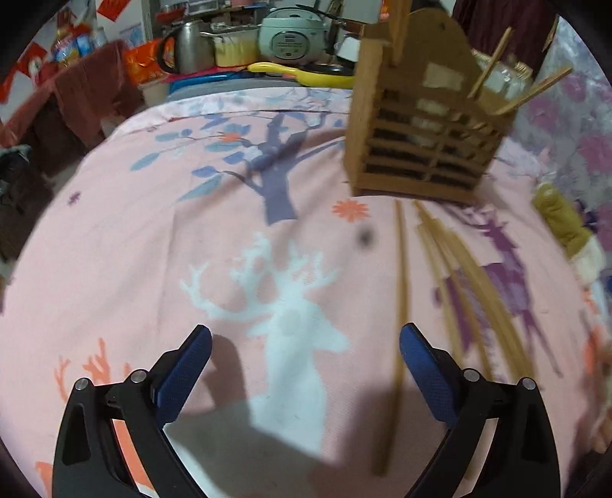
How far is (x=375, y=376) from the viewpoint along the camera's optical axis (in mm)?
118

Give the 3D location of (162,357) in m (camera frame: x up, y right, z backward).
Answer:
(-0.040, -0.060, -0.078)

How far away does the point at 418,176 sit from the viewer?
19.1cm

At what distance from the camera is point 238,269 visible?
14.8cm

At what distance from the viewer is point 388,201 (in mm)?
203

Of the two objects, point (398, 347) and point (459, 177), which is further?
point (459, 177)

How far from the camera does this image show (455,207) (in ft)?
0.701

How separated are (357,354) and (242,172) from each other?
0.178 m

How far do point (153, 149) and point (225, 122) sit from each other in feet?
0.351

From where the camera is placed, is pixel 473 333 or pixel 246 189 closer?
pixel 473 333

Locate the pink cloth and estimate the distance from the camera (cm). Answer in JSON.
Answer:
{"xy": [152, 238], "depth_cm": 15.5}

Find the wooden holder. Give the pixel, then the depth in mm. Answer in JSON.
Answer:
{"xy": [425, 126], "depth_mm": 149}

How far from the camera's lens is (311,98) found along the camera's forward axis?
33.6 cm

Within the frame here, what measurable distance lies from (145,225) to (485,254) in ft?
1.009

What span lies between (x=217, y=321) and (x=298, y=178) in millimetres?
143

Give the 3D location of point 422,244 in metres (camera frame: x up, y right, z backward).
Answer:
(0.013, 0.094, -0.176)

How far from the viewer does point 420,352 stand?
3.53 inches

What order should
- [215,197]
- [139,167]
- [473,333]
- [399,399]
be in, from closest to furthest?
[399,399]
[473,333]
[215,197]
[139,167]

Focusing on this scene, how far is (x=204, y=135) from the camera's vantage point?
25.0cm
